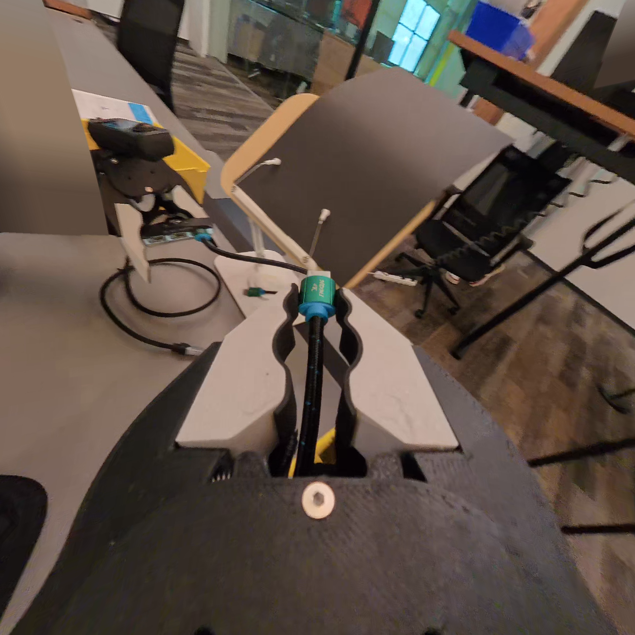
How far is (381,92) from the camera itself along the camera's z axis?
488mm

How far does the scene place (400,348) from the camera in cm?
9.3

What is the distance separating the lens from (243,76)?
4154mm

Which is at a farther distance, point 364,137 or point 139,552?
point 364,137

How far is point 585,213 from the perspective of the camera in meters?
3.13

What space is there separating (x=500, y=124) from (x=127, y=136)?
12.988 feet

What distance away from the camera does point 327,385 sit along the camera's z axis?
1.615 ft

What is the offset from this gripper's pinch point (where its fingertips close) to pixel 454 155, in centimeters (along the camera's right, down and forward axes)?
(22.1, -24.7, 27.7)

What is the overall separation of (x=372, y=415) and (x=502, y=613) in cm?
3.8

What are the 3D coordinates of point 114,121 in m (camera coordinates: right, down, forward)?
(-0.233, -0.225, 0.306)

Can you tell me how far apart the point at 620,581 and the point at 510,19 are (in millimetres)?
2458

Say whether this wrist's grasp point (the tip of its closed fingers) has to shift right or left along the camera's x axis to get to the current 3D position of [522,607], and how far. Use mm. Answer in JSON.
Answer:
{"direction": "right", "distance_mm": 29}

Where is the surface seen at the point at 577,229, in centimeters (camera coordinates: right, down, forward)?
(314.3, -106.6, 322.4)

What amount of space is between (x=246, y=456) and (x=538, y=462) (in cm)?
136.6

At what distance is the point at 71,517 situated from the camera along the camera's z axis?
0.28 metres

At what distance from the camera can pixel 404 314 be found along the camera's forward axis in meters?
1.88

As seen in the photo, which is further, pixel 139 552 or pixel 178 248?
pixel 178 248

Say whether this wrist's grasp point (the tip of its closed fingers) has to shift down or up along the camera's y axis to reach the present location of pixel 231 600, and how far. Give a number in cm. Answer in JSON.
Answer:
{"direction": "down", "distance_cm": 5.6}

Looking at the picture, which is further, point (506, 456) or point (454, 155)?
point (454, 155)

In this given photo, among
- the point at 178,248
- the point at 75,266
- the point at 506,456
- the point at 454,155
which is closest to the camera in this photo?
the point at 506,456

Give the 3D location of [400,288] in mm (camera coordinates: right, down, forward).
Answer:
(644, -227, 2064)

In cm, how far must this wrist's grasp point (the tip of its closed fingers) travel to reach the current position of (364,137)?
41.9

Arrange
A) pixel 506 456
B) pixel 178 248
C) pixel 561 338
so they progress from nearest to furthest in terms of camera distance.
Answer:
pixel 506 456, pixel 178 248, pixel 561 338

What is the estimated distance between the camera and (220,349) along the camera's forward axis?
9.1cm

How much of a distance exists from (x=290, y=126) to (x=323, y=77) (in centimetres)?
340.6

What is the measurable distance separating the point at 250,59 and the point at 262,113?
169.1 centimetres

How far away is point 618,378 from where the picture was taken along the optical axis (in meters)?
2.42
